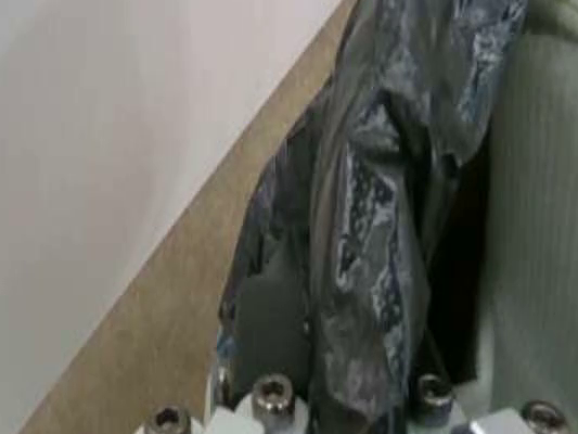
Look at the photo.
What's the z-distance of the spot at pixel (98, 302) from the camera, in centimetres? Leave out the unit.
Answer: 48.4
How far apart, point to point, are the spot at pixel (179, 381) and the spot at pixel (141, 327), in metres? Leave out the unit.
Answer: 0.057
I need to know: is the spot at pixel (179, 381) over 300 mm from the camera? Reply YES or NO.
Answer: YES
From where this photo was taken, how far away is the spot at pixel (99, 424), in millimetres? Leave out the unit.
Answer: 475
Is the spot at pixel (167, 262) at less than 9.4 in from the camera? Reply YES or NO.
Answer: NO
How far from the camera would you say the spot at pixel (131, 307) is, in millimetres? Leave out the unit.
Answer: 530
